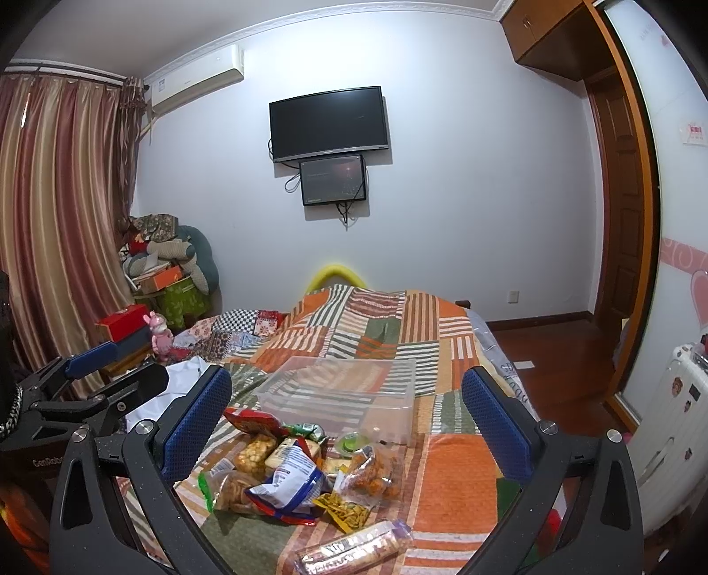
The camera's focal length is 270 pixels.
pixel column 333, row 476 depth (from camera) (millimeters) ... 286
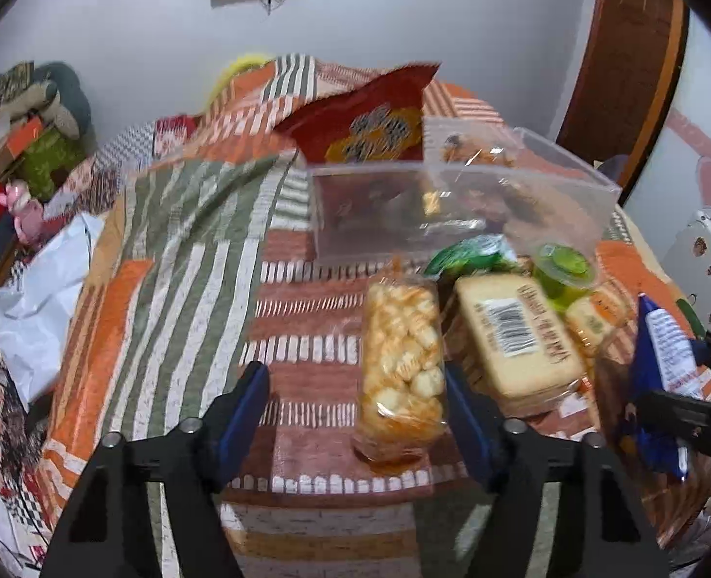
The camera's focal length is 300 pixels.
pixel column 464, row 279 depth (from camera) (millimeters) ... 150
